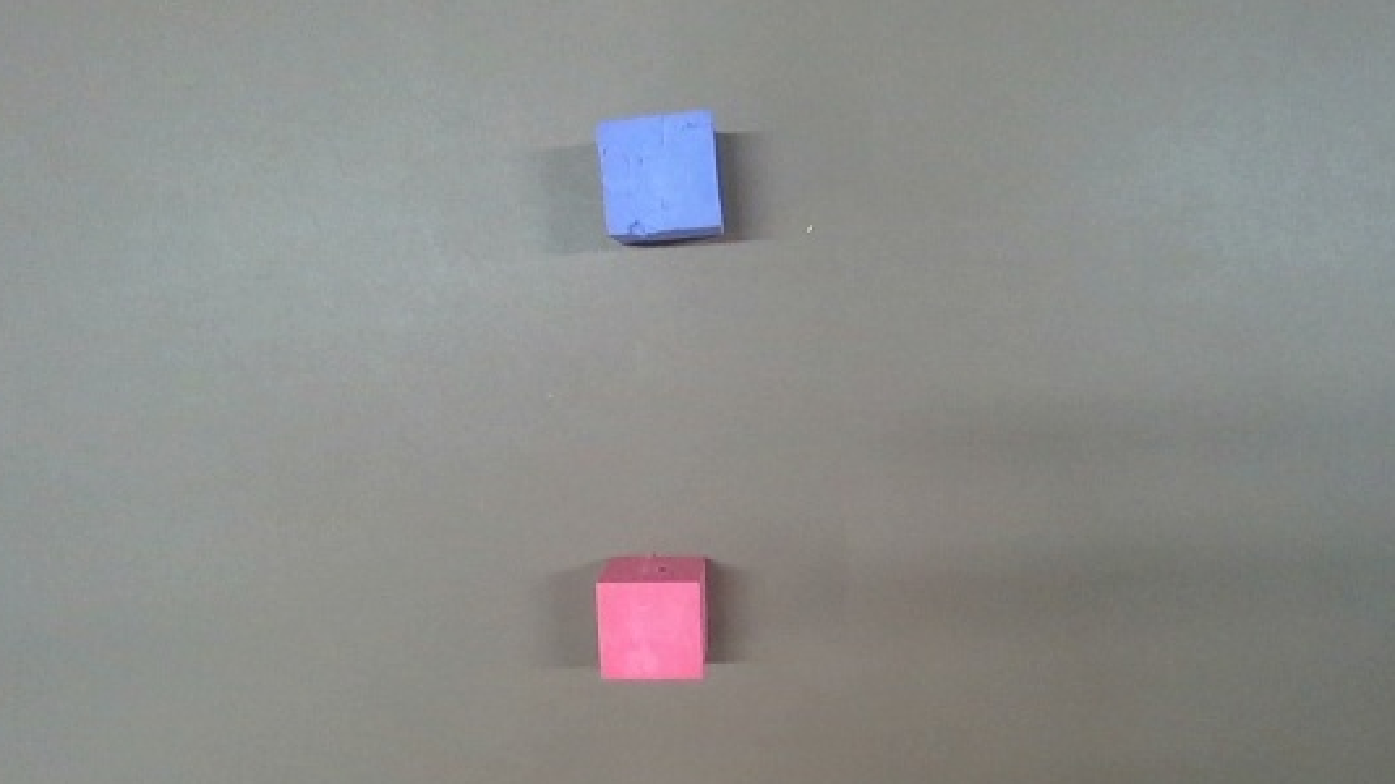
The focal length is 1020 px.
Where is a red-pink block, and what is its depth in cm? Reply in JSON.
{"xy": [649, 597], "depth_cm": 57.5}
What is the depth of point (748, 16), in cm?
56.4
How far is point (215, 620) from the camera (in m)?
0.645
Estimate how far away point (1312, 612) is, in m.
0.628
